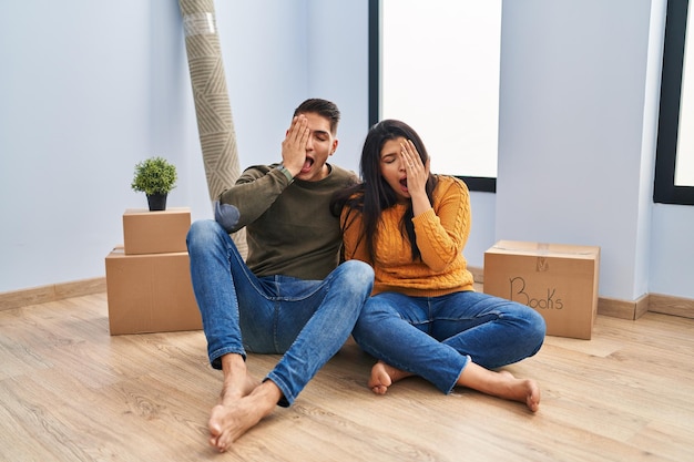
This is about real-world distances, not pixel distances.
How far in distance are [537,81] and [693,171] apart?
68 centimetres

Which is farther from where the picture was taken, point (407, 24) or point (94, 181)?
point (407, 24)

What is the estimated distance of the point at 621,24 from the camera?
2281 millimetres

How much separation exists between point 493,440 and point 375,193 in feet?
2.43

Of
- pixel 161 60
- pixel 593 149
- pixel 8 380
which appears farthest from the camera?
pixel 161 60

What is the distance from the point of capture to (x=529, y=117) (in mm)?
2564

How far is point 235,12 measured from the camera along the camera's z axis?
321 centimetres

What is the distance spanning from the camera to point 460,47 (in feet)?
10.0

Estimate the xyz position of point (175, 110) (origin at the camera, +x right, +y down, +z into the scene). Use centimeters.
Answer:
(-82, -58, 298)

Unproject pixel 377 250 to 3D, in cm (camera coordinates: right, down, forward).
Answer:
(9, 6, 181)

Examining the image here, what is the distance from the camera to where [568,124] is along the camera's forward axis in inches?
96.7

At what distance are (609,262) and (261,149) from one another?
73.4 inches

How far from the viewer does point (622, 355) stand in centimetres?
195

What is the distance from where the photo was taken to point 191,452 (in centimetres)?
130

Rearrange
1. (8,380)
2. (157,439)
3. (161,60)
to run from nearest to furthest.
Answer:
(157,439) → (8,380) → (161,60)

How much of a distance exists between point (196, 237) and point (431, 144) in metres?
1.90

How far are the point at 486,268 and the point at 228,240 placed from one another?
1012 mm

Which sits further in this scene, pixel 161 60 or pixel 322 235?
pixel 161 60

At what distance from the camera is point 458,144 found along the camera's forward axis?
314 centimetres

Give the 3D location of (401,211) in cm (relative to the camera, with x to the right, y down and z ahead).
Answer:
(16, -6, 182)

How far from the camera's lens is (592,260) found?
6.86 ft

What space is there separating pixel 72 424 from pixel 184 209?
99 centimetres
